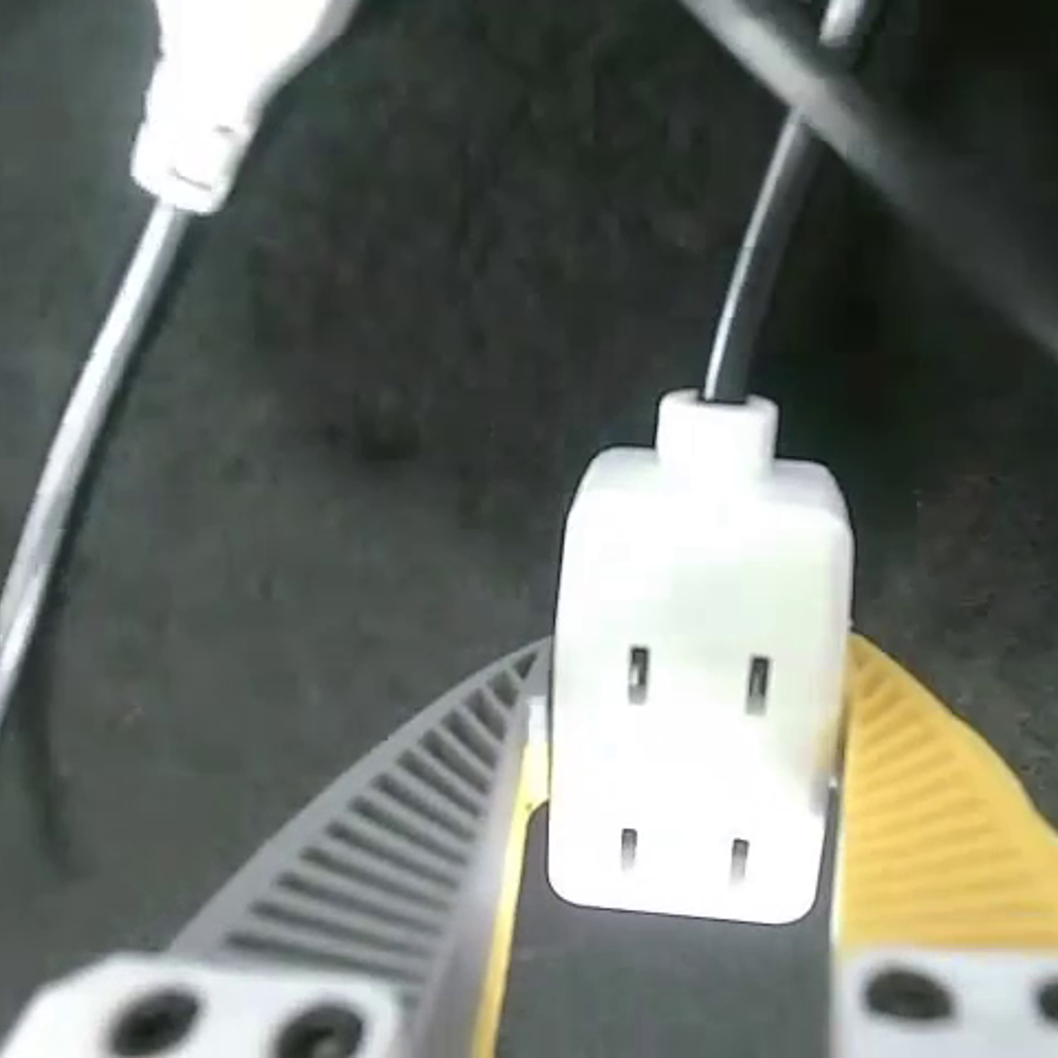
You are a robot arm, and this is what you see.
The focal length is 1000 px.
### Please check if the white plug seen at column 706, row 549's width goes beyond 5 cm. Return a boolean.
False

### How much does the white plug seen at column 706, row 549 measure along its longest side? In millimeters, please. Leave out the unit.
56

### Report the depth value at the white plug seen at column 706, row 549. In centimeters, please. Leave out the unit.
9.9

